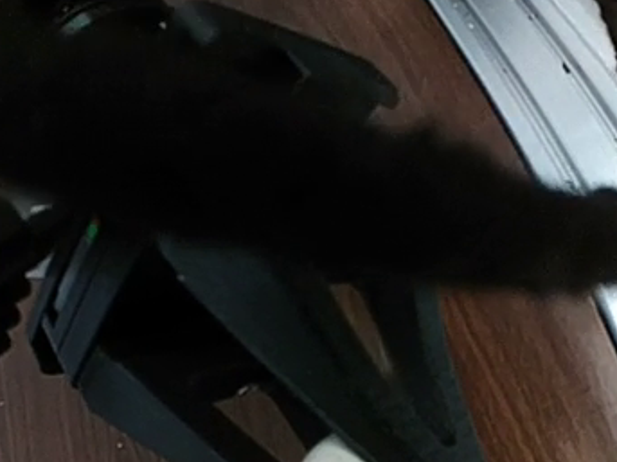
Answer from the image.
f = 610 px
1. Looking at this photo, is pixel x=560, y=358 farther from the camera than pixel x=495, y=96?
A: Yes
B: No
B
2. Which is at less depth: pixel x=565, y=126 or pixel x=402, y=441?
A: pixel x=402, y=441
B: pixel x=565, y=126
A
3. How far apart, point to point, are pixel x=402, y=441 and pixel x=349, y=439?
0.9 centimeters
4. does the camera sit more than 5 centimeters from pixel x=193, y=450
A: No
B: Yes
B
5. Distance of pixel x=349, y=439 from the lens?
A: 10.1 centimeters
B: 20.3 centimeters
A
